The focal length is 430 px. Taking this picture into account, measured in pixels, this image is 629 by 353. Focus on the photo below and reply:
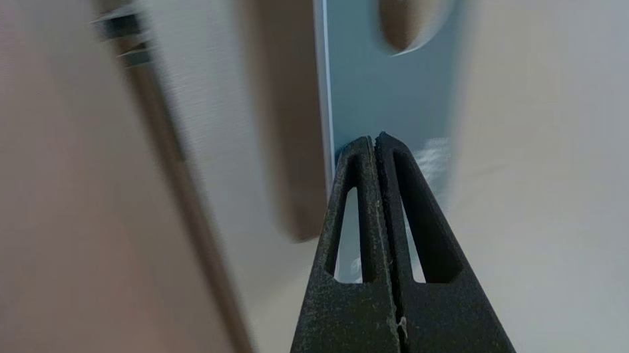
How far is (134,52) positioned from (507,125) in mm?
219

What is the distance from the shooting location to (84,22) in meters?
0.190

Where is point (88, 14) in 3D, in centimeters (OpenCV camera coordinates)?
(-9.6, -6.9, 18.8)

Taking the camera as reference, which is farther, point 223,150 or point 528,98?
point 528,98

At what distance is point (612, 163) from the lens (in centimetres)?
33.4

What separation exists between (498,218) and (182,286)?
0.778ft

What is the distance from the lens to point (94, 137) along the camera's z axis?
22.3 centimetres

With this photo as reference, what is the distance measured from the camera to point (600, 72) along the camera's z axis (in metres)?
0.269

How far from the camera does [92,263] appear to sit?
27.1 centimetres

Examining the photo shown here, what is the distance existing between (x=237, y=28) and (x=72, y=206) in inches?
5.73

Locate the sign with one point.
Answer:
(375, 92)

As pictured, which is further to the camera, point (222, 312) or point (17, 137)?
point (222, 312)

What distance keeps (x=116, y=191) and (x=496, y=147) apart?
0.770 feet

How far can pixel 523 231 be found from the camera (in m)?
0.345

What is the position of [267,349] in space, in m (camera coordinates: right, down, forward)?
(-0.032, 0.118, 0.297)

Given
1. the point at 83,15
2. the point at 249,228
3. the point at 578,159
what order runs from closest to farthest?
the point at 83,15 → the point at 249,228 → the point at 578,159

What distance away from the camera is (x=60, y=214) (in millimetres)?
245

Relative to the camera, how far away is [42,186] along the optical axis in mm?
232
